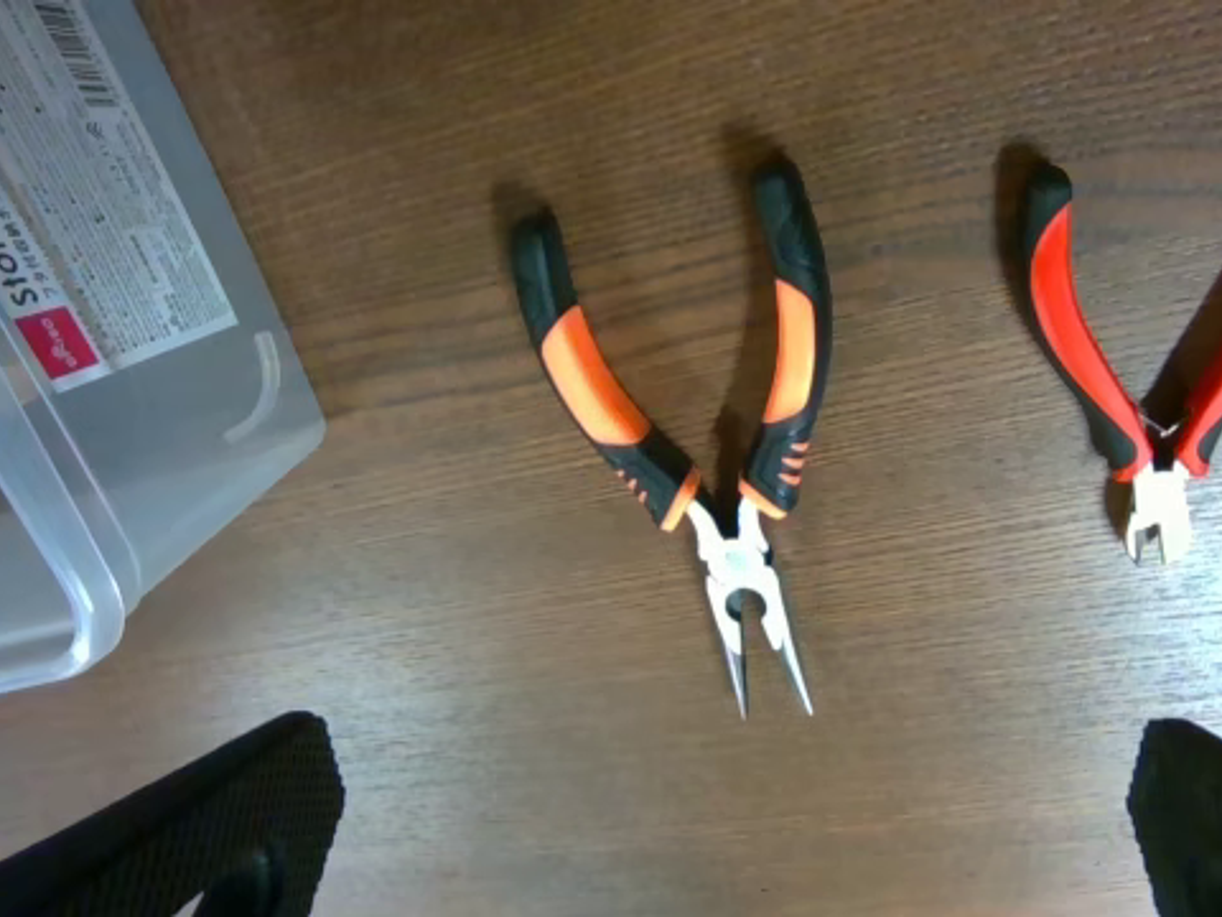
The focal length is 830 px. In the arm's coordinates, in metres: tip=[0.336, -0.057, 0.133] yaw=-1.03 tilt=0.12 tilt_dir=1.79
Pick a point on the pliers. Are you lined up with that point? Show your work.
Pliers: at (658, 472)
Going straight down, the gripper lands at: (791, 405)
Error right in the picture ≈ -0.036 m
Error up in the picture ≈ -0.021 m
Picture right, in the arm's axes = (cos(yaw), sin(yaw)) = (cos(-1.03), sin(-1.03)) = (0.515, -0.857)
Picture up, in the arm's axes = (-sin(yaw), cos(yaw)) = (0.857, 0.515)
Move = error right * picture right + error up * picture up = -0.036 * (0.515, -0.857) + (-0.021) * (0.857, 0.515) = (-0.037, 0.020) m
New position = tip + move = (0.336, -0.057) + (-0.037, 0.020) = (0.299, -0.037) m
Distance to move = sqrt((-0.037)^2 + 0.020^2) = 0.042 m
Lined up (within 0.02 m)? 0.042 >= 0.02, so no
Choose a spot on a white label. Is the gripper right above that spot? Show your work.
White label: at (24, 87)
Going straight down, the gripper lands at: (791, 405)
Error right in the picture ≈ -0.157 m
Error up in the picture ≈ 0.074 m
Picture right, in the arm's axes = (cos(yaw), sin(yaw)) = (cos(-1.03), sin(-1.03)) = (0.515, -0.857)
Picture up, in the arm's axes = (-sin(yaw), cos(yaw)) = (0.857, 0.515)
Move = error right * picture right + error up * picture up = -0.157 * (0.515, -0.857) + 0.074 * (0.857, 0.515) = (-0.017, 0.173) m
New position = tip + move = (0.336, -0.057) + (-0.017, 0.173) = (0.319, 0.116) m
Distance to move = sqrt((-0.017)^2 + 0.173^2) = 0.174 m
Lined up (within 0.02 m)? 0.174 >= 0.02, so no
